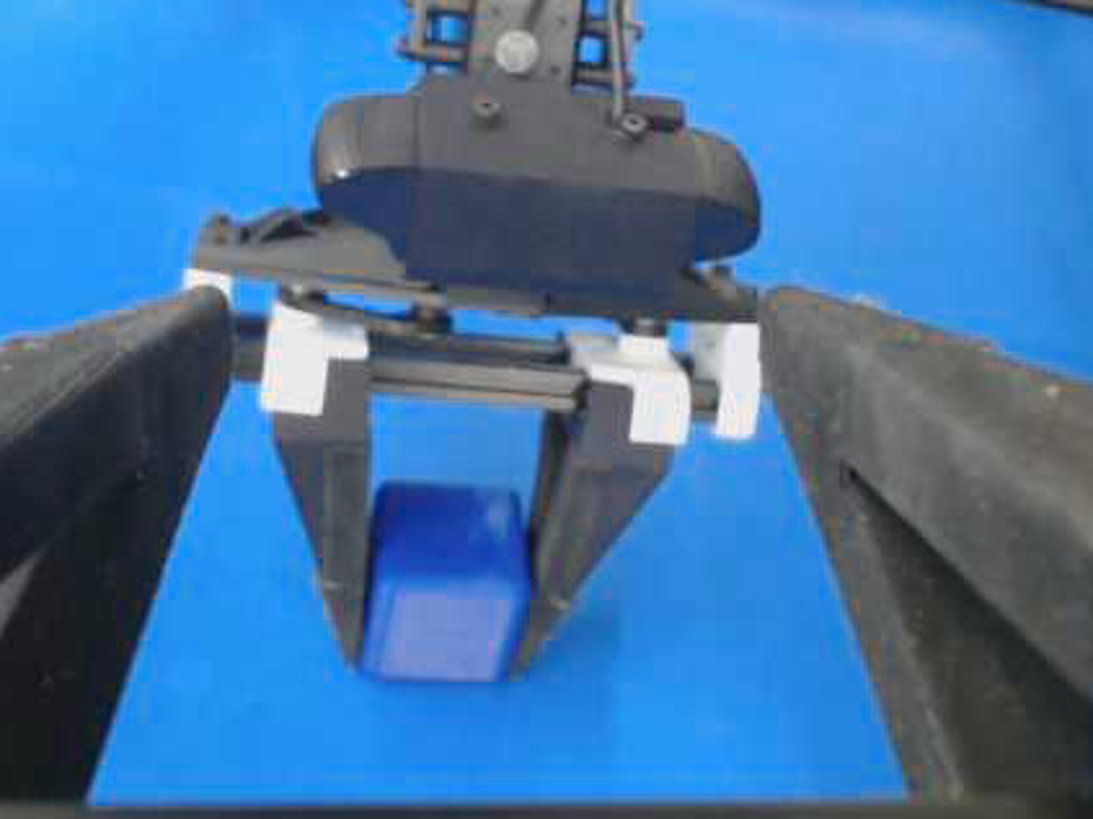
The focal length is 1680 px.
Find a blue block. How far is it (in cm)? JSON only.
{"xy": [453, 549], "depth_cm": 42.6}
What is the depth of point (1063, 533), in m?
0.09
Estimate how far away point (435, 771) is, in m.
0.44
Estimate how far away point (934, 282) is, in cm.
64.0
